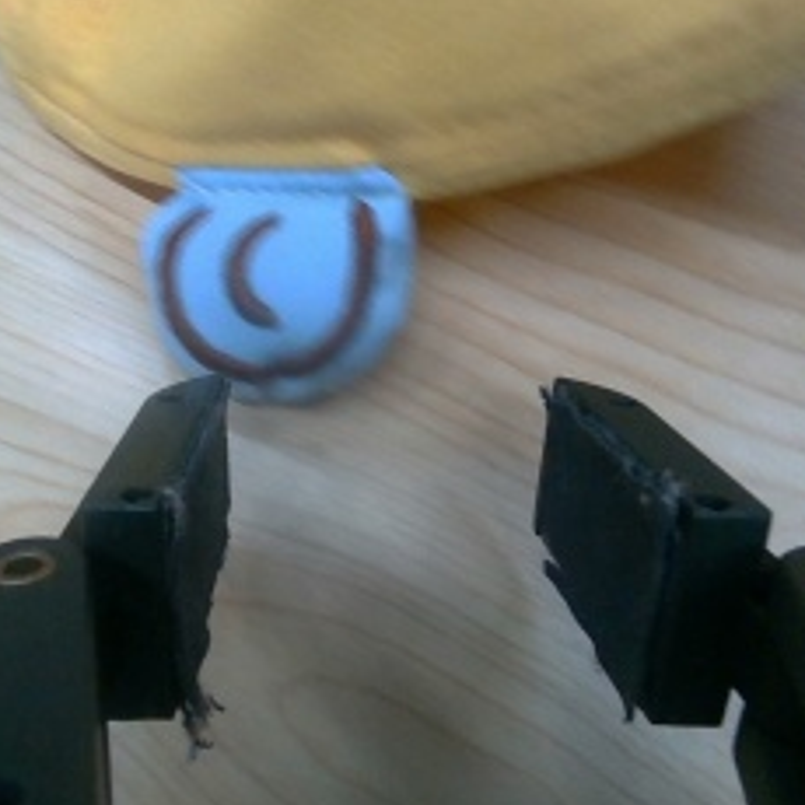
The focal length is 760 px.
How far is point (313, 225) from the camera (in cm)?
11.6
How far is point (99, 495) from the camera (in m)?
0.07
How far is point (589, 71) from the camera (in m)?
0.11
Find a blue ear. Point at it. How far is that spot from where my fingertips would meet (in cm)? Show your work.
Where the fingertips would meet: pixel (370, 449), depth: about 11.2 cm
Blue ear: pixel (278, 246), depth: about 11.6 cm
Forward = object depth - fingertip depth = 11.6 - 11.2 = 0.4 cm
Right of the fingertips: about -1.4 cm
Down from the fingertips: about -3.1 cm
Total distance = sqrt(forward^2 + right^2 + down^2) = sqrt(0.4^2 + (-1.4)^2 + (-3.1)^2) = 3.4 cm
